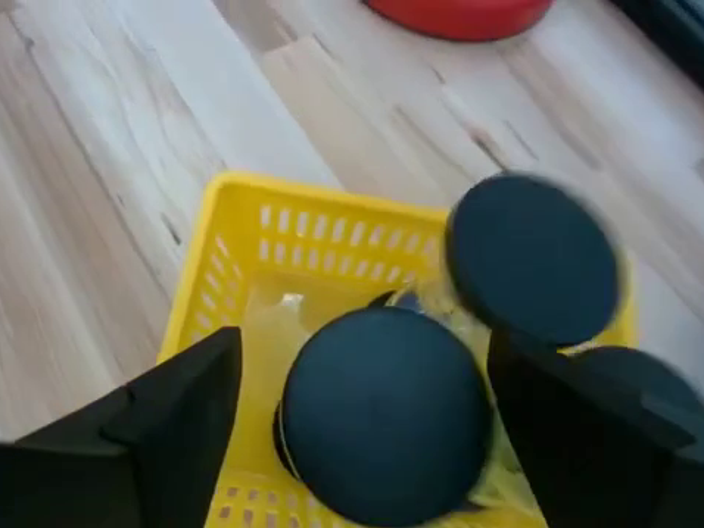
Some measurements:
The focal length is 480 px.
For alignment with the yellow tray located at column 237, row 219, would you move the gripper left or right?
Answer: left
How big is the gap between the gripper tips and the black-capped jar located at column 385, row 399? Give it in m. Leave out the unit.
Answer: 0.013
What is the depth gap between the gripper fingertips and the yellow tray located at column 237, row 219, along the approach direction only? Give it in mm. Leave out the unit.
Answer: 76
